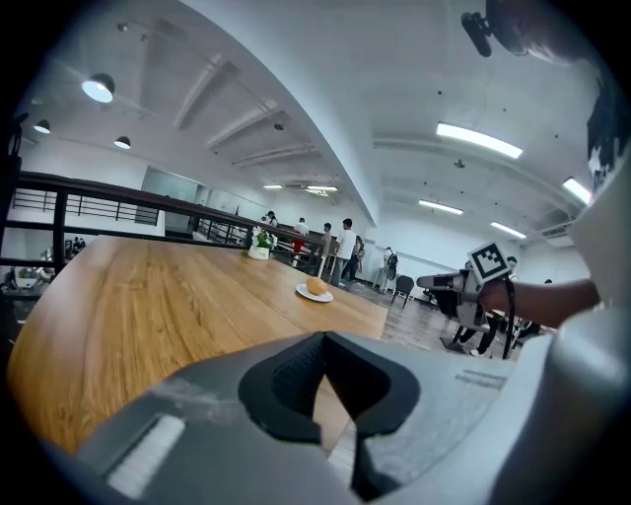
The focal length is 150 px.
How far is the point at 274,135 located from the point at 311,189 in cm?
219.7

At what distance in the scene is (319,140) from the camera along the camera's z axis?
150.4 centimetres

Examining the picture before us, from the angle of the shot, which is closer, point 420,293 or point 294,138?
point 294,138

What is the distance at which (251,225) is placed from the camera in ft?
3.588

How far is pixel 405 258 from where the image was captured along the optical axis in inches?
177.68

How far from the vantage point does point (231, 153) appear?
4765 millimetres

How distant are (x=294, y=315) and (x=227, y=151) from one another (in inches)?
274.01

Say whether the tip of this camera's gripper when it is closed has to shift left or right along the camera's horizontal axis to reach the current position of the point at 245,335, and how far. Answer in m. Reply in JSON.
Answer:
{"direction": "left", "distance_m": 0.149}

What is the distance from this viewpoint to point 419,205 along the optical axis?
435.1cm

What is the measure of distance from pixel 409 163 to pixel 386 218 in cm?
217.5

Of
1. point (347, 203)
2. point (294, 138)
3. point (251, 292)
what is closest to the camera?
point (251, 292)

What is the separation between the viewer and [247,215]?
5883 millimetres

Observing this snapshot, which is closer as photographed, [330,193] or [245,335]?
[245,335]

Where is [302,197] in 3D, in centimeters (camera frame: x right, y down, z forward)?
(-71.1, -246.7, 608.5)

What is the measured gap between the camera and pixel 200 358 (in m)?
0.158

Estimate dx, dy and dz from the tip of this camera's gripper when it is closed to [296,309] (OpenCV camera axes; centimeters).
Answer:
(-7.5, 10.6, 31.4)

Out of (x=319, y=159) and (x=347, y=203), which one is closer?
(x=319, y=159)

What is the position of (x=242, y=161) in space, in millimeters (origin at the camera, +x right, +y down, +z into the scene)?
(-3080, -3789, 5007)

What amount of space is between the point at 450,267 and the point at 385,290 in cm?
230.4

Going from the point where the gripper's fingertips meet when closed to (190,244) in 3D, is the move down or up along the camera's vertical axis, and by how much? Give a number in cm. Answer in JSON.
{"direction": "up", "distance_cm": 12.0}

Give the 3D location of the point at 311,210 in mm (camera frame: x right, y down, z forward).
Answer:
(-320, -1849, 5961)

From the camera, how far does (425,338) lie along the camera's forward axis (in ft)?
6.238

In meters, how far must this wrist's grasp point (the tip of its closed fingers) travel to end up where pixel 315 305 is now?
0.398

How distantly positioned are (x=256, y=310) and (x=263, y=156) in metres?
5.798

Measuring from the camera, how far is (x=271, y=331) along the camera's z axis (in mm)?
288

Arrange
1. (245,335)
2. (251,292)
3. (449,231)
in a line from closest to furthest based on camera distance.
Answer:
(245,335) → (251,292) → (449,231)

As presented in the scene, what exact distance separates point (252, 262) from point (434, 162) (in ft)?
12.932
